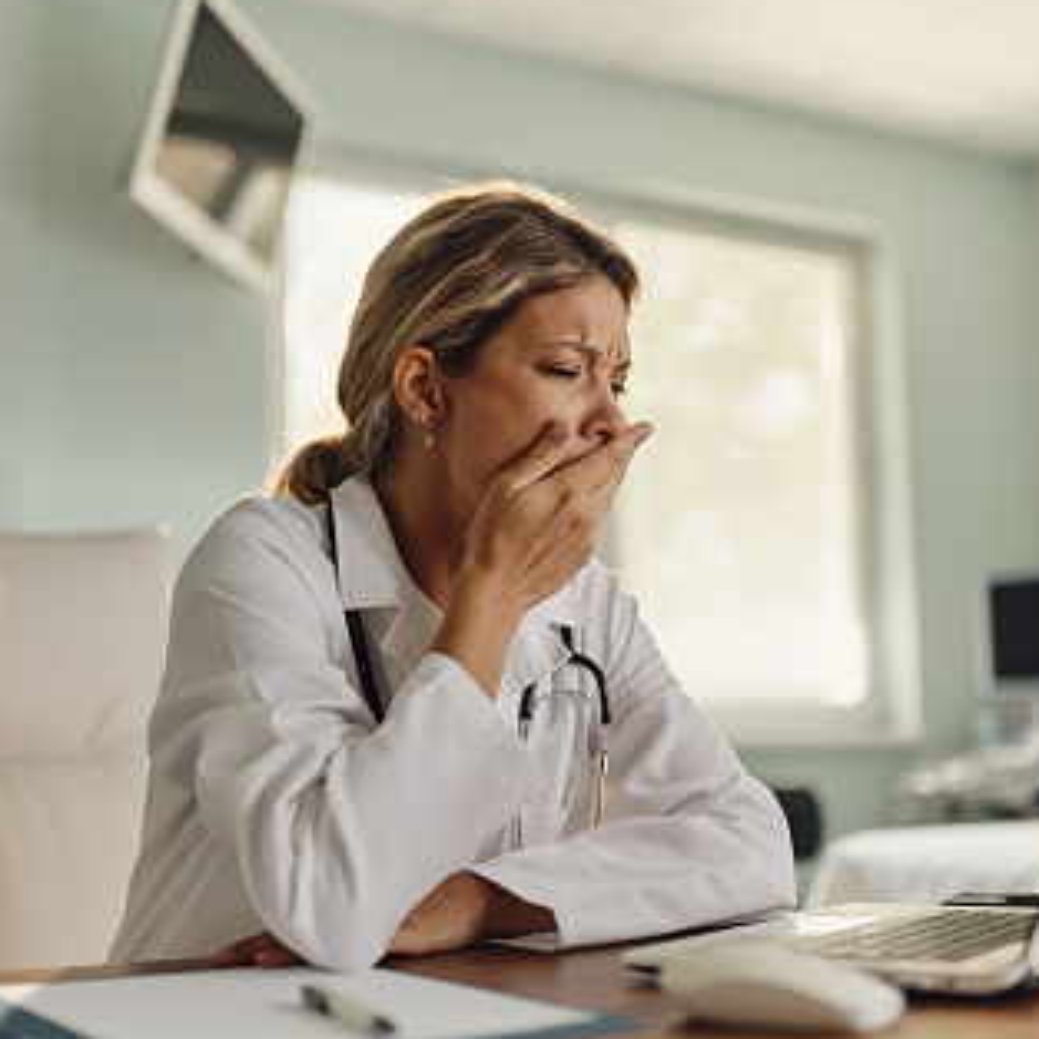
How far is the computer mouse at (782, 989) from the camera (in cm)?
68.2
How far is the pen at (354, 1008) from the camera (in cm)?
69.5
